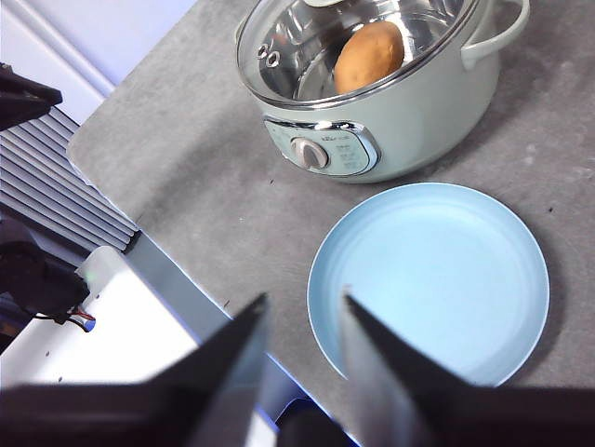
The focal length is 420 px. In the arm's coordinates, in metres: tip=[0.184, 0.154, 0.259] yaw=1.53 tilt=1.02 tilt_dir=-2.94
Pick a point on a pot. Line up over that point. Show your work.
Pot: pixel (390, 112)
Going straight down, the gripper lands at: (419, 428)
Gap right in the image: about 0.027 m (measured parallel to the ground, though from here the point appears left of the landing spot)
Gap up in the image: about 0.218 m
Image right, in the arm's axes = (cos(yaw), sin(yaw)) = (cos(1.53), sin(1.53)) = (0.041, 0.999)
Image up, in the arm's axes = (-sin(yaw), cos(yaw)) = (-0.999, 0.041)
Move = gap right * image right + gap up * image up = 0.027 * (0.041, 0.999) + 0.218 * (-0.999, 0.041) = (-0.217, 0.036) m
New position = tip + move = (0.184, 0.154) + (-0.217, 0.036) = (-0.033, 0.190) m
Length of the move = sqrt((-0.217)^2 + 0.036^2) = 0.220 m
Lined up before the move (within 0.02 m)? 0.220 >= 0.02, so no
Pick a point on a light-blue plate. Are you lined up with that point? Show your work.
Light-blue plate: pixel (427, 279)
Going straight down, the gripper lands at: (419, 428)
Gap right in the image: about 0.026 m
Gap up in the image: about 0.116 m
Image right, in the arm's axes = (cos(yaw), sin(yaw)) = (cos(1.53), sin(1.53)) = (0.041, 0.999)
Image up, in the arm's axes = (-sin(yaw), cos(yaw)) = (-0.999, 0.041)
Move = gap right * image right + gap up * image up = 0.026 * (0.041, 0.999) + 0.116 * (-0.999, 0.041) = (-0.115, 0.031) m
New position = tip + move = (0.184, 0.154) + (-0.115, 0.031) = (0.069, 0.185) m
Length of the move = sqrt((-0.115)^2 + 0.031^2) = 0.119 m
Lined up (within 0.02 m)? 0.119 >= 0.02, so no
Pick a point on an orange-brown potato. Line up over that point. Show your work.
Orange-brown potato: pixel (369, 56)
Going straight down, the gripper lands at: (419, 428)
Gap right in the image: about 0.016 m (measured parallel to the ground, though from here the point appears left of the landing spot)
Gap up in the image: about 0.304 m
Image right, in the arm's axes = (cos(yaw), sin(yaw)) = (cos(1.53), sin(1.53)) = (0.041, 0.999)
Image up, in the arm's axes = (-sin(yaw), cos(yaw)) = (-0.999, 0.041)
Move = gap right * image right + gap up * image up = 0.016 * (0.041, 0.999) + 0.304 * (-0.999, 0.041) = (-0.303, 0.028) m
New position = tip + move = (0.184, 0.154) + (-0.303, 0.028) = (-0.119, 0.182) m
Length of the move = sqrt((-0.303)^2 + 0.028^2) = 0.304 m
Lined up before the move (within 0.02 m)? 0.304 >= 0.02, so no
